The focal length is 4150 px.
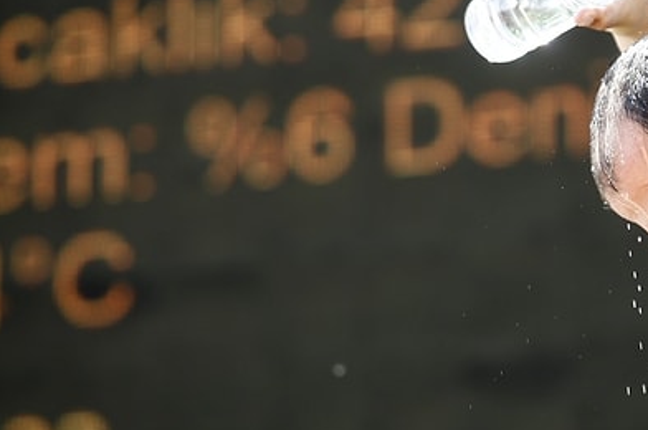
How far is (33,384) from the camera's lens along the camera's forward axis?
11.3 meters

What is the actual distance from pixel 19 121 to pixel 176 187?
0.60 meters

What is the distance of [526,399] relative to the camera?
10.2m

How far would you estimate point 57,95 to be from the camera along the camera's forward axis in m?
11.5

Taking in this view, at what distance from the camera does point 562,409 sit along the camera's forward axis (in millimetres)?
10193

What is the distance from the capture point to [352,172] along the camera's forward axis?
426 inches

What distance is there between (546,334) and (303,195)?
95 centimetres

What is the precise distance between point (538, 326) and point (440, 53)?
2.77 ft

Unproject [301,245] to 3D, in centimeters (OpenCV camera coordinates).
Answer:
(-6, 8, 1088)

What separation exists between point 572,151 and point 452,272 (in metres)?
0.46

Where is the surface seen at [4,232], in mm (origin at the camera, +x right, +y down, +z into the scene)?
(-881, 48, 11452)

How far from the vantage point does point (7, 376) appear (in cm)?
1130

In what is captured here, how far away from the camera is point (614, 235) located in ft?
33.4

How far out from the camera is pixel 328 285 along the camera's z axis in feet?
35.4

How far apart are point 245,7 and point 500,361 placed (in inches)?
55.1

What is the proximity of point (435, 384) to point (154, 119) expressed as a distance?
1295 mm

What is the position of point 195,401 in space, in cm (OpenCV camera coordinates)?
(-34, 49, 1095)

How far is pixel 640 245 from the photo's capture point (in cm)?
1016
